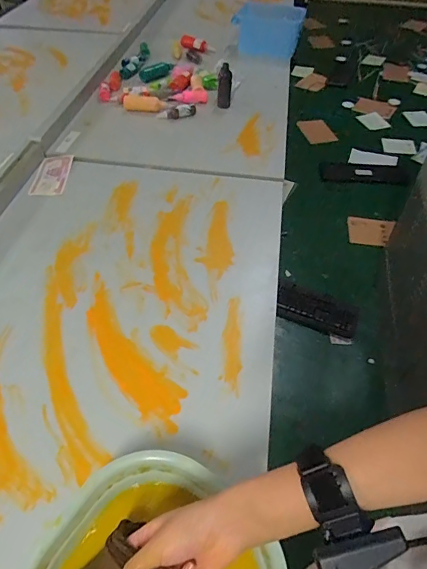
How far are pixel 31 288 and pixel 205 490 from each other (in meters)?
0.451

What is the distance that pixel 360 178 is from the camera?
2326 mm

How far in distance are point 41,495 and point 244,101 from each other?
1.219m

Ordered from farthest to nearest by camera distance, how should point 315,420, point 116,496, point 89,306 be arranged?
point 315,420
point 89,306
point 116,496

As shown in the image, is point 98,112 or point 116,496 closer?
point 116,496

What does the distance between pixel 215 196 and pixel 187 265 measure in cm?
23.3

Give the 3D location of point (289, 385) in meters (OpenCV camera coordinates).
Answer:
(0.265, 0.348, 1.388)

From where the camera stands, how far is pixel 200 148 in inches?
39.50

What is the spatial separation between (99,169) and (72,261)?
1.024 feet

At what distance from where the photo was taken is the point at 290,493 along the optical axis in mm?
329

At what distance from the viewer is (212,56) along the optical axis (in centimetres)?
145.9

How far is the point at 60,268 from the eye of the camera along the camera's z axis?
74.5 cm

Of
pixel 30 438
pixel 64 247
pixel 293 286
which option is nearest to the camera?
pixel 30 438

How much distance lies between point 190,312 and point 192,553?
40.6 cm

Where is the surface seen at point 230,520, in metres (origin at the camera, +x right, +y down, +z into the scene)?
(0.013, 0.191, 0.325)

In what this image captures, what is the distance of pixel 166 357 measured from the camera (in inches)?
25.06

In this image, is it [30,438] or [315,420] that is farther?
[315,420]

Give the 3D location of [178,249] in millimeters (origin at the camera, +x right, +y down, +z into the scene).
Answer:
(-71, -71, 800)

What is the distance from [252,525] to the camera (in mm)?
324

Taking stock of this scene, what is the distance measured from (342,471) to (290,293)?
132.5 cm

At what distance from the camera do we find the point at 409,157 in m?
2.472

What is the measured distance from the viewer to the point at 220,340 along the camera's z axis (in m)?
0.662

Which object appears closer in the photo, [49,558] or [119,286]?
[49,558]
